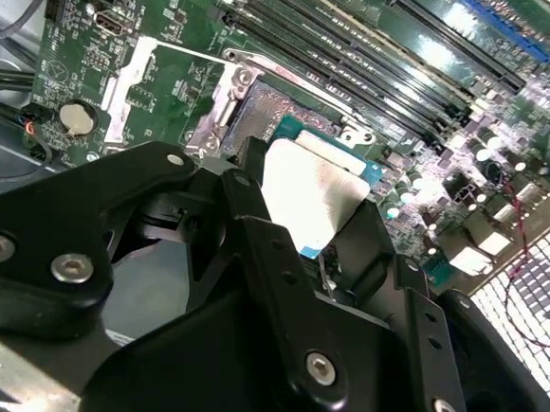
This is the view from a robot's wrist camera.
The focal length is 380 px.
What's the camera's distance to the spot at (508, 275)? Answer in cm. ~23.5 cm
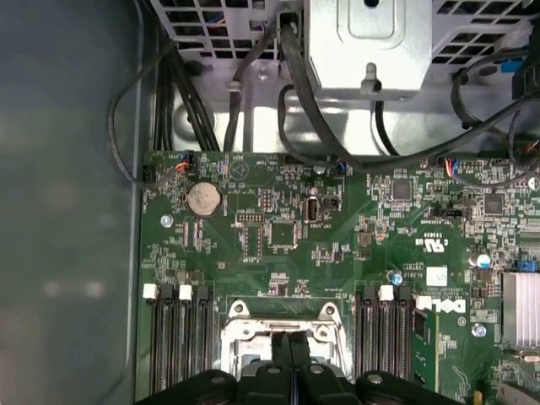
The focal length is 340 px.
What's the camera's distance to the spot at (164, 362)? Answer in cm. ~20.4 cm
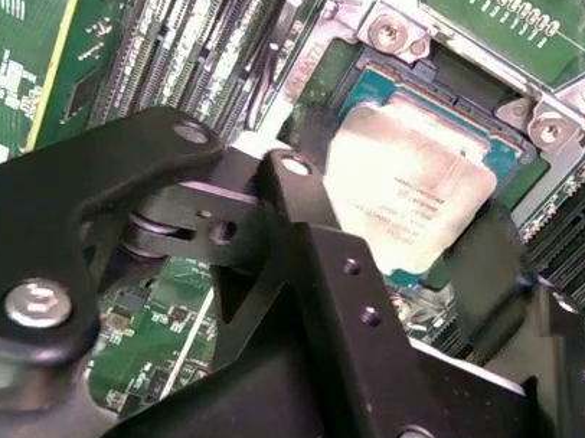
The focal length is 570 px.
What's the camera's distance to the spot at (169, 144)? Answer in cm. ~10.5 cm
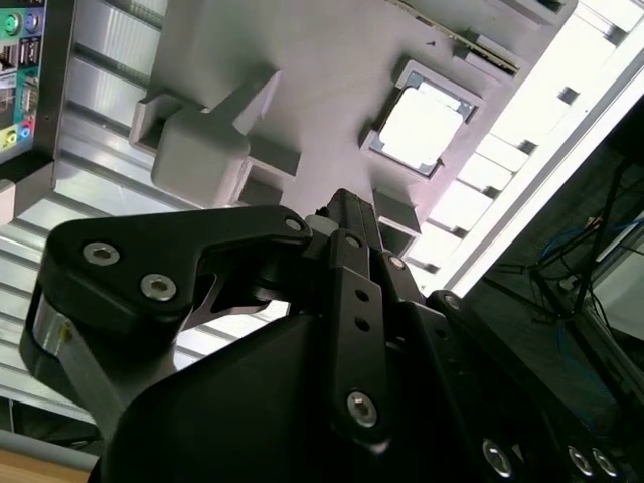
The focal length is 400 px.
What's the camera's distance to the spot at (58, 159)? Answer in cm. ~29.1 cm
